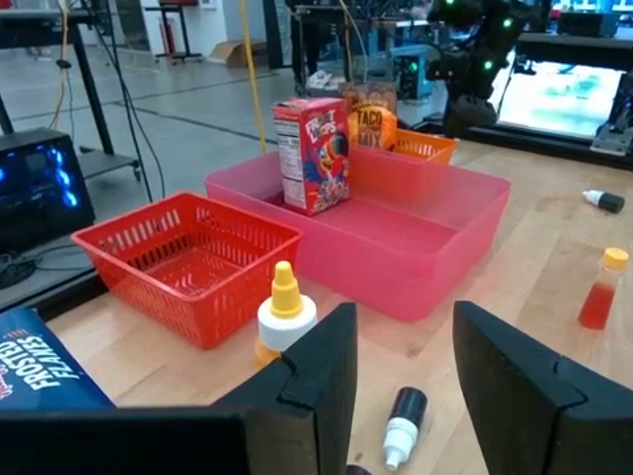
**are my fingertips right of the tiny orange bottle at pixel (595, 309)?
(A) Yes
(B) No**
B

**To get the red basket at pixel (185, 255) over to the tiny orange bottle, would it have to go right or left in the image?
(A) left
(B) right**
B

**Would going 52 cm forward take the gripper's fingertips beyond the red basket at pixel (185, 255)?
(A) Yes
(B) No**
A

